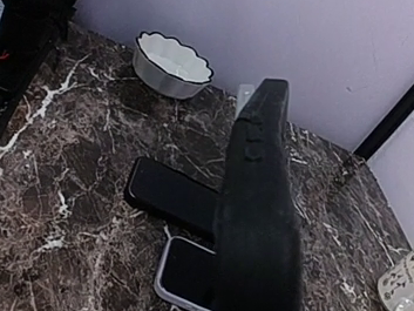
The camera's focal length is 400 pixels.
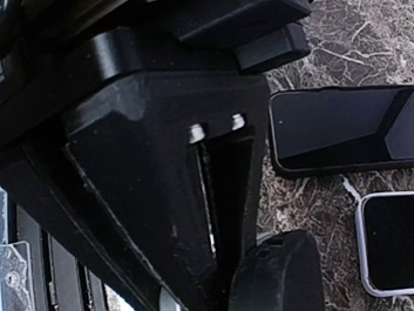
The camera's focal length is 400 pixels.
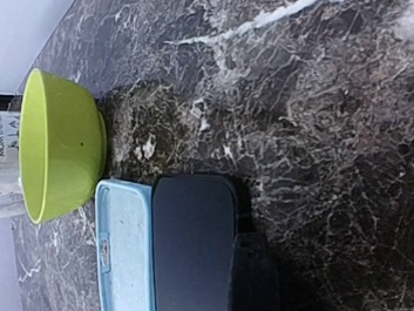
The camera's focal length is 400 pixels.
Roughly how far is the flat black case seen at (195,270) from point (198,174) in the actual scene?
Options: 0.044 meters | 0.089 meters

0.044 meters

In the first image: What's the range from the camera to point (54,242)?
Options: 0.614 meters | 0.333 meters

0.333 meters

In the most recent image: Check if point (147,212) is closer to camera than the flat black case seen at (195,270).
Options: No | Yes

No

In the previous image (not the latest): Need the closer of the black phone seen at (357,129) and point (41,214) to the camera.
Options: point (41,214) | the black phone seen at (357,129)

point (41,214)

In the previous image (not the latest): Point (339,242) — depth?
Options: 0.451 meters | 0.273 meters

0.273 meters

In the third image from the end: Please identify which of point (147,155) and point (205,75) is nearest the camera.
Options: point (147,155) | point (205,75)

point (147,155)

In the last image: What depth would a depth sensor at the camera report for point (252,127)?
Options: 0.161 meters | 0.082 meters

0.161 meters

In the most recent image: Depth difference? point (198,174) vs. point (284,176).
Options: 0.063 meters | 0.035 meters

0.035 meters

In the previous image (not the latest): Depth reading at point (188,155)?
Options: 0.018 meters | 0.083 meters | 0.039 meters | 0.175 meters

0.083 meters

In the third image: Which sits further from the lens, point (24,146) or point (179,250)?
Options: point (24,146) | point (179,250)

point (24,146)

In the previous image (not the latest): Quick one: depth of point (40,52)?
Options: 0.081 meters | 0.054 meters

0.081 meters

